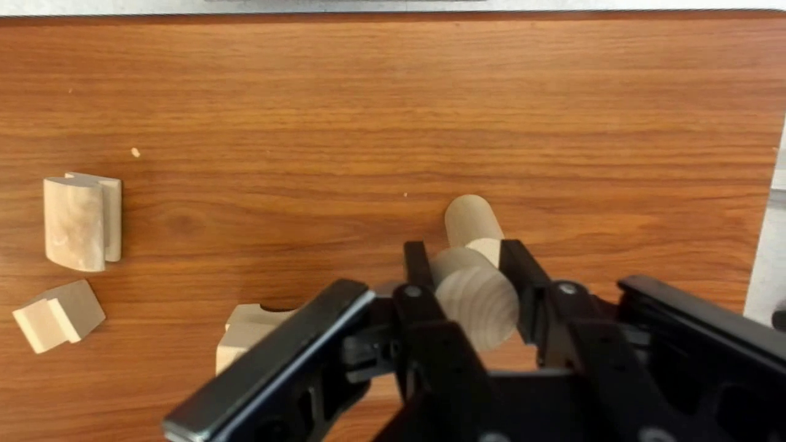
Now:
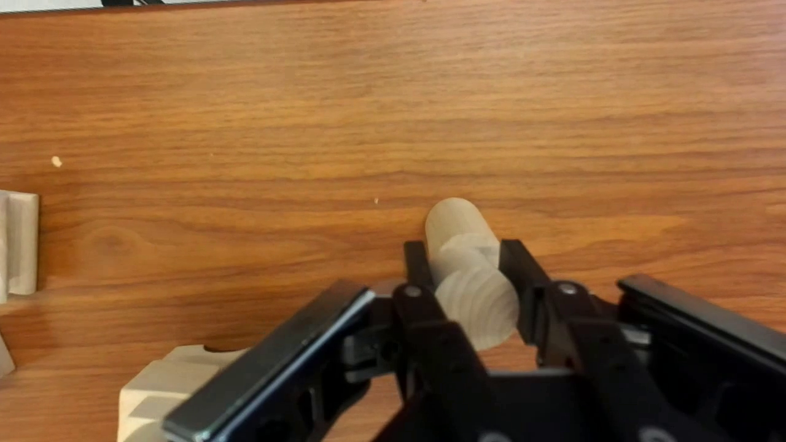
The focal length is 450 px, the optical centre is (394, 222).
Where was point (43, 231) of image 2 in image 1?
[125, 209]
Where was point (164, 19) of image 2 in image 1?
[227, 32]
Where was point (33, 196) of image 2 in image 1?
[117, 182]
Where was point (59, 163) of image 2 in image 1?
[137, 154]
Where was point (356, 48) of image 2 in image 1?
[395, 65]
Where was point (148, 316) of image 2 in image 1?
[213, 280]
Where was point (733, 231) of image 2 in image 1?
[695, 229]
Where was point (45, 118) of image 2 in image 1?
[124, 115]
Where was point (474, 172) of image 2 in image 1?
[488, 174]
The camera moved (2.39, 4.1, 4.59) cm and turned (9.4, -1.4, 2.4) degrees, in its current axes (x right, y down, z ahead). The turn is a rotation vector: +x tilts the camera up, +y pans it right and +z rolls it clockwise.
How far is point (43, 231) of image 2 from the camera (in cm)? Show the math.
In image 1: (125, 209)
Lens distortion: small
Without the rotation = (125, 209) rotated by (-9.4, 1.4, -2.4) degrees = (138, 294)
Shift in x = 138 - 43 = 95 px
Pixels from centre = 138 - 394 = -256 px
Depth = (focal length * move right - pixels from centre * move ahead) / shift = (450 * 2.39 - (-256) * 4.59) / 95 = (1075.5 - (-1175.04)) / 95 = 2250.54 / 95 = 23.7 cm
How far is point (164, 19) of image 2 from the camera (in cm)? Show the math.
In image 1: (227, 32)
Lens distortion: small
Without the rotation = (227, 32) rotated by (-9.4, 1.4, -2.4) degrees = (242, 122)
Shift in y = 122 - 19 = 103 px
Pixels from centre = 122 - 222 = -100 px
Depth = (focal length * move down - pixels from centre * move ahead) / shift = (450 * 4.1 - (-100) * 4.59) / 103 = (1845 - (-459)) / 103 = 2304 / 103 = 22.4 cm
